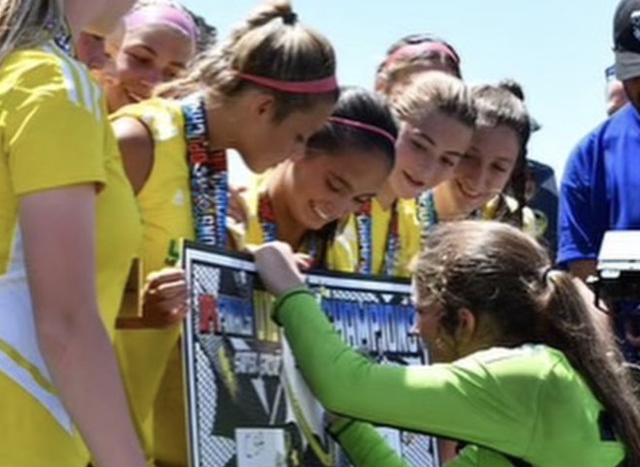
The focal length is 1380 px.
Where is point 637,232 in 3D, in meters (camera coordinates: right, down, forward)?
(0.92, 0.00, 4.06)

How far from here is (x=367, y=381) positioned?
9.40 ft

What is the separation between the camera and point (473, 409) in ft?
9.48

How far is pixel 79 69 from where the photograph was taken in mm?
2014

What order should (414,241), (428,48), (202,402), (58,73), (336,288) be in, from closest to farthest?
(58,73) < (202,402) < (336,288) < (414,241) < (428,48)

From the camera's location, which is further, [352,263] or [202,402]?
[352,263]

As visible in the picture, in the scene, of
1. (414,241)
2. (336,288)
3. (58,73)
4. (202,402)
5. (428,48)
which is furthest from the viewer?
(428,48)

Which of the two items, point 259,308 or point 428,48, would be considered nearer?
point 259,308

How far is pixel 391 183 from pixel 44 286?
2057 millimetres

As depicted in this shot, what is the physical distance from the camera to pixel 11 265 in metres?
1.98

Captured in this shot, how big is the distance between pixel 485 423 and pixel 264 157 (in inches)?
28.9

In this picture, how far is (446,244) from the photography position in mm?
3072

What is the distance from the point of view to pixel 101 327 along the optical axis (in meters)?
1.92

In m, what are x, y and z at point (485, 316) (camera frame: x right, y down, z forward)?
(0.36, 0.18, 3.05)

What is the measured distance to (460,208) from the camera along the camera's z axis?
173 inches

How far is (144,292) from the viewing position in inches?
104

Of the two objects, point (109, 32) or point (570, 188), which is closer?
point (109, 32)

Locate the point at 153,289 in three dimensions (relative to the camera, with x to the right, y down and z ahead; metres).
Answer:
(-0.32, 0.11, 2.64)

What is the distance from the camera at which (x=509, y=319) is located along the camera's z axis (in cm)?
307

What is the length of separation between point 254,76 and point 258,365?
61 cm

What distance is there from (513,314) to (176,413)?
776 millimetres

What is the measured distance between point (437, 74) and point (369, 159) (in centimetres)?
107

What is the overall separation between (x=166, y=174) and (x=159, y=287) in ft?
1.07
